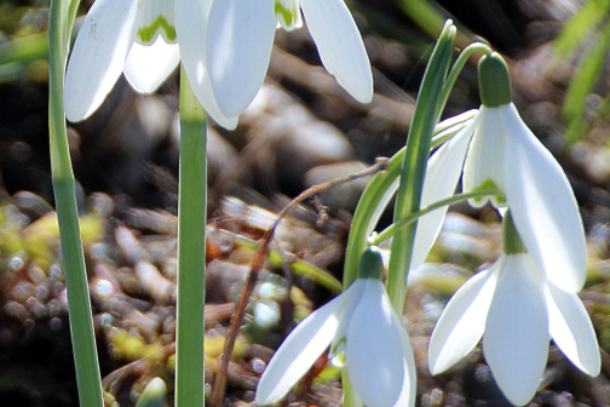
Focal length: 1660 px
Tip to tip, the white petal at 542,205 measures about 23 millimetres.
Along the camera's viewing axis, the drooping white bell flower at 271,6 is 194 millimetres out.
